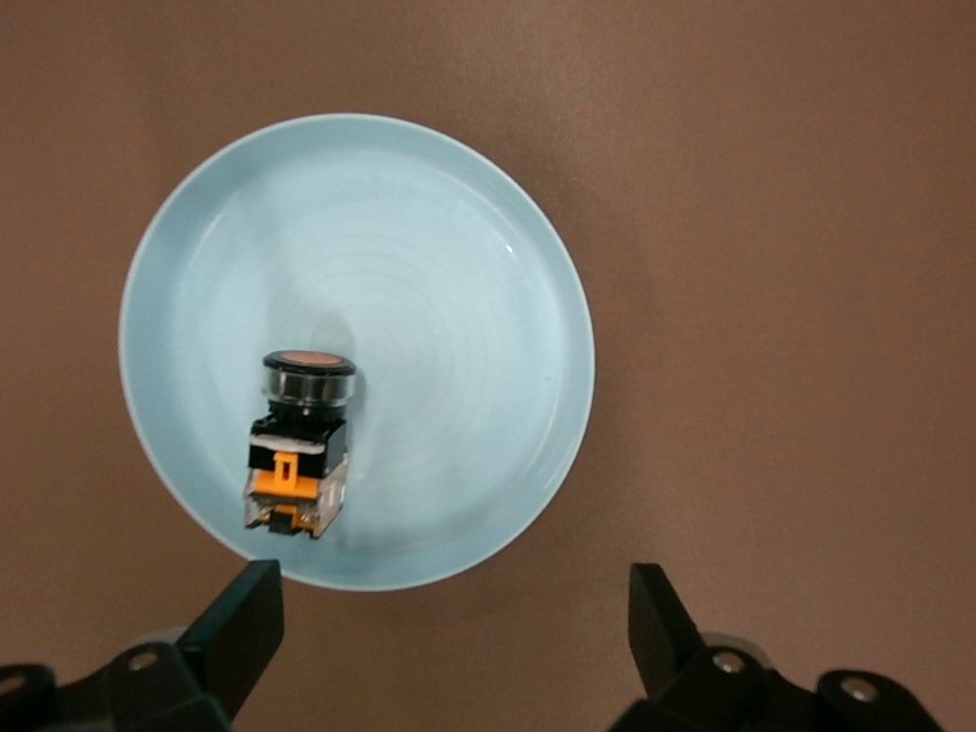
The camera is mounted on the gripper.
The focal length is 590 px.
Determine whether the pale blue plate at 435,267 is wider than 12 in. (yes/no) No.
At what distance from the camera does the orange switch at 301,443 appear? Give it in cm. 22 cm.
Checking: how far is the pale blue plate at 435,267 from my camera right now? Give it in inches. 9 in.
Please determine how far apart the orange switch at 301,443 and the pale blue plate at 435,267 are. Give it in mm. 85 mm.
